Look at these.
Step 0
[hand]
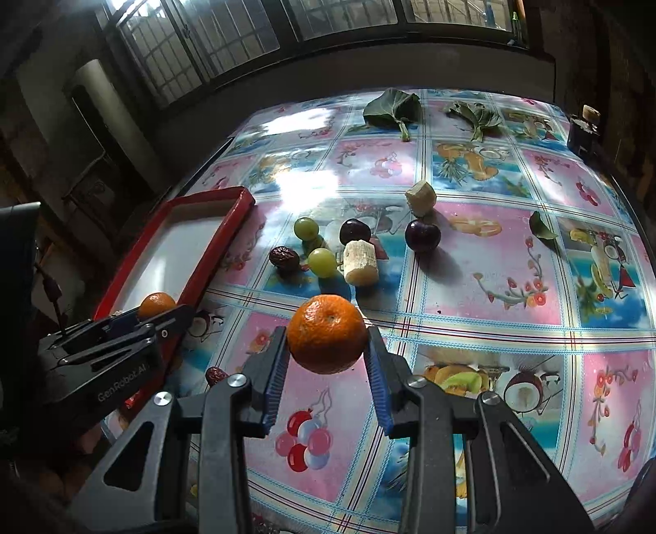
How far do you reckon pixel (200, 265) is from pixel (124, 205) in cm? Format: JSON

{"value_cm": 169.1}

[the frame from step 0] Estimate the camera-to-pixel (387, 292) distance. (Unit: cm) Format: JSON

{"value_cm": 19.6}

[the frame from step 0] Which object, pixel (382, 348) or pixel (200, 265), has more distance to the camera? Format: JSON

{"value": "pixel (200, 265)"}

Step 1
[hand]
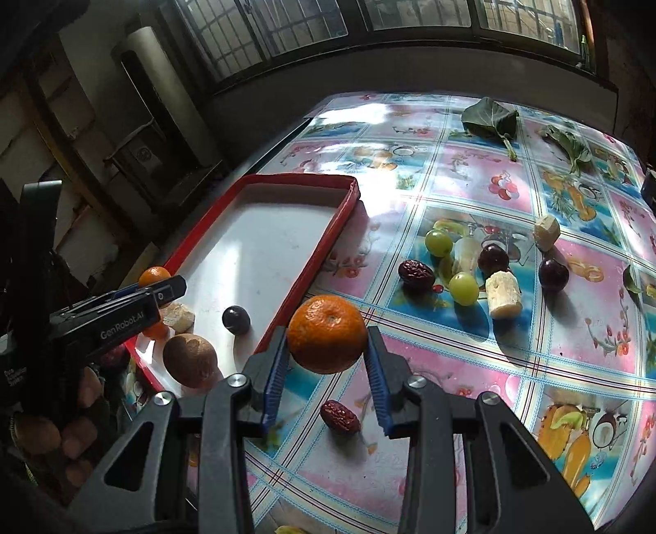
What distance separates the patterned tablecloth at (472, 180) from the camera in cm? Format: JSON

{"value_cm": 25.2}

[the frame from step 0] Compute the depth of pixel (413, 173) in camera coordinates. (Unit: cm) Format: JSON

{"value_cm": 27.3}

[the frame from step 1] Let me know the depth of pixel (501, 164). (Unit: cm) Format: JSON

{"value_cm": 25.6}

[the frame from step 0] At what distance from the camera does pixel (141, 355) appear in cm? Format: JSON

{"value_cm": 9.3}

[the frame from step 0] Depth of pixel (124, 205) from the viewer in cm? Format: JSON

{"value_cm": 129.2}

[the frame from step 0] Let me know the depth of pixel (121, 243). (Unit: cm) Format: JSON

{"value_cm": 120.8}

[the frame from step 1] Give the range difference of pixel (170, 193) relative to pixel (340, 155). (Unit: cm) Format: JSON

{"value_cm": 99.3}

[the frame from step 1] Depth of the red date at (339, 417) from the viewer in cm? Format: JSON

{"value_cm": 14.1}

